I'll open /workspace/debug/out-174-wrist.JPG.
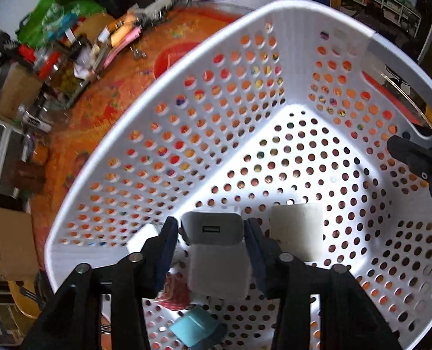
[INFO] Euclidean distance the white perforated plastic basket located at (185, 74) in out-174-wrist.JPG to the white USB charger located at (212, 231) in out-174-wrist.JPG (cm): 10.8
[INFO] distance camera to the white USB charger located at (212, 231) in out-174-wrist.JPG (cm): 13.1
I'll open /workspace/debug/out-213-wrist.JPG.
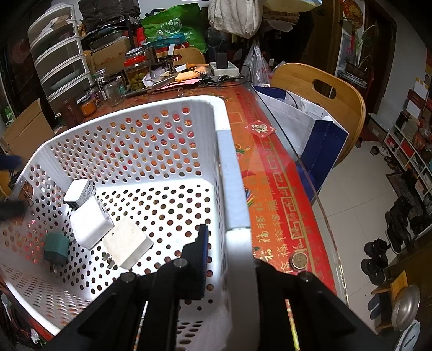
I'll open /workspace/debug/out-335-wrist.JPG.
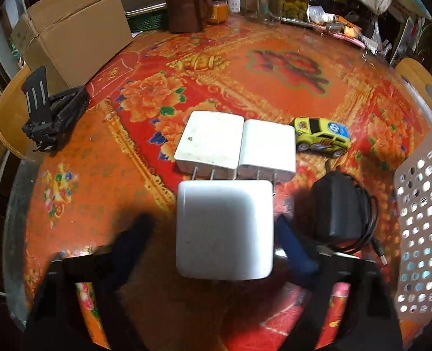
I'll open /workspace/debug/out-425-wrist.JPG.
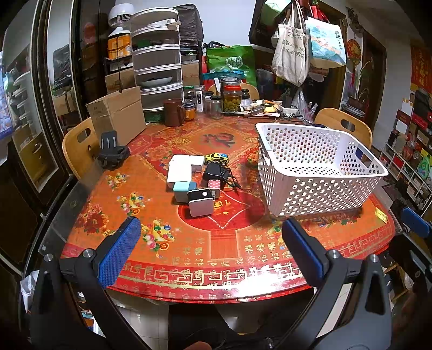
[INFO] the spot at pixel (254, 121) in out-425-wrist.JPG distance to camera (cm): 73.1
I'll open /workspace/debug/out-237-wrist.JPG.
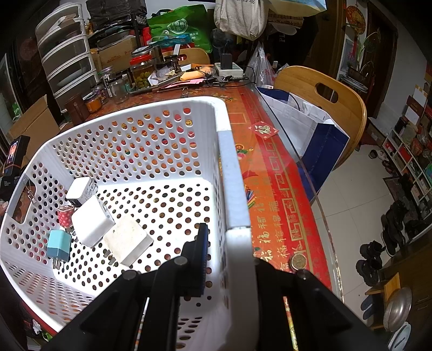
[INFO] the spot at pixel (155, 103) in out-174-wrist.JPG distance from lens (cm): 10.4
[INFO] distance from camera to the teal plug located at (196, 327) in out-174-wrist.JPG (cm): 13.9
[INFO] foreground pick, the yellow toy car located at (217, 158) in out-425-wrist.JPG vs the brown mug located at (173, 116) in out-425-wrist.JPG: yellow toy car
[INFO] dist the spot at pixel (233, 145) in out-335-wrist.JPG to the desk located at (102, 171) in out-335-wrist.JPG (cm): 13.1
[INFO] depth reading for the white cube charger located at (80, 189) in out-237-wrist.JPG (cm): 20.4
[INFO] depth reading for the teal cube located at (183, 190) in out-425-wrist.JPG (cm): 32.1
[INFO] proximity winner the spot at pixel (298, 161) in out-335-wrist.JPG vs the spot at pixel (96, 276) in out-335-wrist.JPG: spot at pixel (96, 276) in out-335-wrist.JPG
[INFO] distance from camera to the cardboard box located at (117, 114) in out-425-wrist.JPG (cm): 49.7
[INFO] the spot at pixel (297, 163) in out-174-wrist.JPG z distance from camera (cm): 17.6
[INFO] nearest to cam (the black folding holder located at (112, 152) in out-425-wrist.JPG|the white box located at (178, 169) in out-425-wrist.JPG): white box
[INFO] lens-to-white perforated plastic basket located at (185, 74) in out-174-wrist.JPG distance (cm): 10.1
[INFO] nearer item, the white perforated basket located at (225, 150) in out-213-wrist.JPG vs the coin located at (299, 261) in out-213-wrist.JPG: white perforated basket
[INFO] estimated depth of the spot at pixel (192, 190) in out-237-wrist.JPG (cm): 21.9
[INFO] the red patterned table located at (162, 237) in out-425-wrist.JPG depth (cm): 28.3
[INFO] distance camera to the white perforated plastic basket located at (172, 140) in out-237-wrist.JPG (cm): 18.8
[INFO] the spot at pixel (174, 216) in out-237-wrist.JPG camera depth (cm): 19.9
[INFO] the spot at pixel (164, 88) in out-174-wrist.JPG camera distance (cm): 10.0
